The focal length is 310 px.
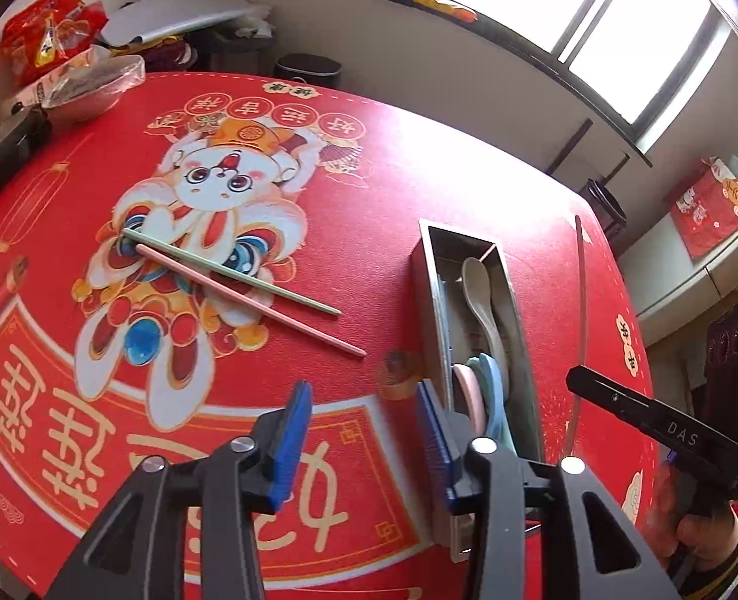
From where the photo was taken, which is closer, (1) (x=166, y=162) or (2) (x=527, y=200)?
(1) (x=166, y=162)

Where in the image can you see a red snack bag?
(48,27)

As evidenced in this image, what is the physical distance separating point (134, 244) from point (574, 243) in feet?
2.095

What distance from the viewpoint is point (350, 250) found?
294 mm

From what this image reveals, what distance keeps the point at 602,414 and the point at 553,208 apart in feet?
1.254

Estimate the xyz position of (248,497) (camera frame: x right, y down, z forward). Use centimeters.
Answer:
(-3.1, 5.1, 6.3)

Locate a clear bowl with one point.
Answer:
(97, 81)

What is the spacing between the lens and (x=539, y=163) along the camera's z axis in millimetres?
1248

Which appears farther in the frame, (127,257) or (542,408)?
(542,408)

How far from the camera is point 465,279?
29.6cm

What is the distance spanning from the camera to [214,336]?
0.702ft

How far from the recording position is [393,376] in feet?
0.799

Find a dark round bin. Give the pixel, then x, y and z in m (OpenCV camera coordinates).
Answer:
(308, 70), at (-0.199, -0.780, 0.821)

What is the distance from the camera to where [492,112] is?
1073 mm

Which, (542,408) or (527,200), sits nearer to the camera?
(542,408)

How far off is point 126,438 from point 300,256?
8.40 inches

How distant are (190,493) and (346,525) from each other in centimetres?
16.0

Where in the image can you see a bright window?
(609, 27)

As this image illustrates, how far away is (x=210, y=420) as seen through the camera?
184 millimetres

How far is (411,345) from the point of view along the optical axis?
262 mm

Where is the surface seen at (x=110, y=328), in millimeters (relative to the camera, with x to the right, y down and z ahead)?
(-209, 22, 185)
